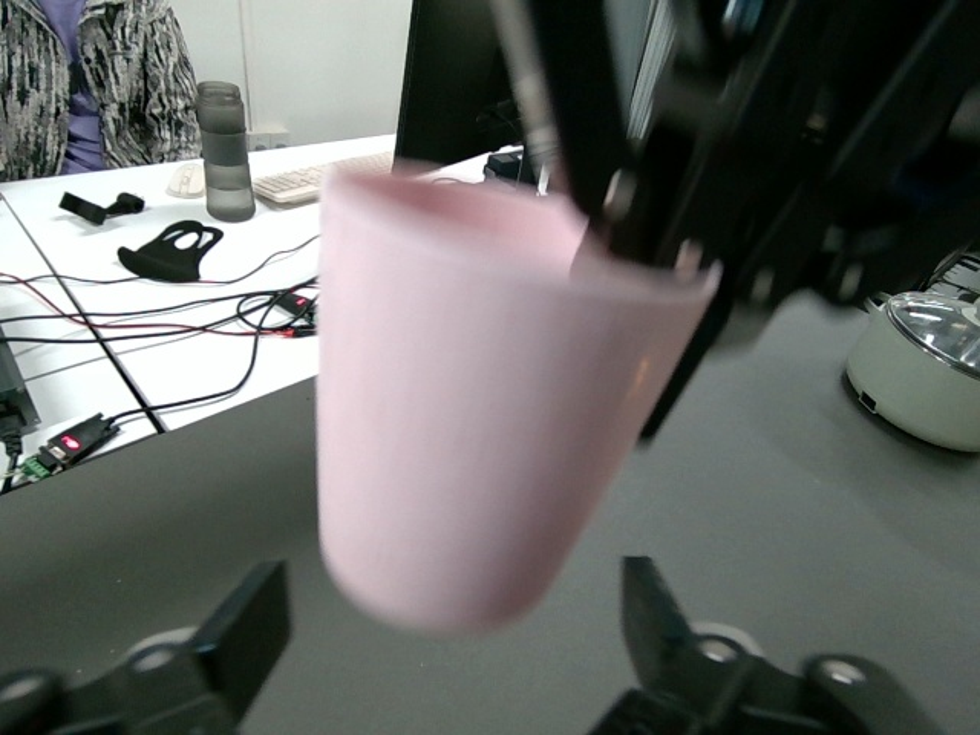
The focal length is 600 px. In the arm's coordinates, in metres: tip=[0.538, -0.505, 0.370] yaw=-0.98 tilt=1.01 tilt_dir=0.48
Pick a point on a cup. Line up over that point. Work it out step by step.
Cup: pixel (490, 397)
Going straight down, the gripper lands at: (455, 610)
Offset right in the image ≈ -0.001 m
Offset up in the image ≈ 0.015 m
Image right, in the arm's axes = (cos(yaw), sin(yaw)) = (cos(-0.98), sin(-0.98)) = (0.557, -0.830)
Image up, in the arm's axes = (-sin(yaw), cos(yaw)) = (0.830, 0.557)
Move = offset right × image right + offset up × image up = -0.001 × (0.557, -0.830) + 0.015 × (0.830, 0.557) = (0.012, 0.009) m
Goal = tip + move = (0.538, -0.505) + (0.012, 0.009) = (0.550, -0.496) m
Distance to move = √(0.012² + 0.009²) = 0.015 m
Lined up already (within 0.02 m)? 0.015 < 0.02, so yes
